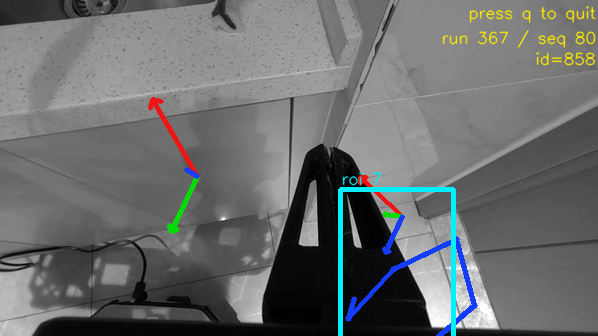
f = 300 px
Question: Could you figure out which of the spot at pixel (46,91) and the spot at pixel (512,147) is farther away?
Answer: the spot at pixel (512,147)

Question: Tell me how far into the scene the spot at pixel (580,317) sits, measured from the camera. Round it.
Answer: around 64 cm

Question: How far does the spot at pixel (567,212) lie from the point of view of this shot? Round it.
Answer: around 60 cm

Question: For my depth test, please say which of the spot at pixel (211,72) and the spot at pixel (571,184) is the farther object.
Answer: the spot at pixel (571,184)

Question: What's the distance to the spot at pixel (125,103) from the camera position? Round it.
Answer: around 28 cm

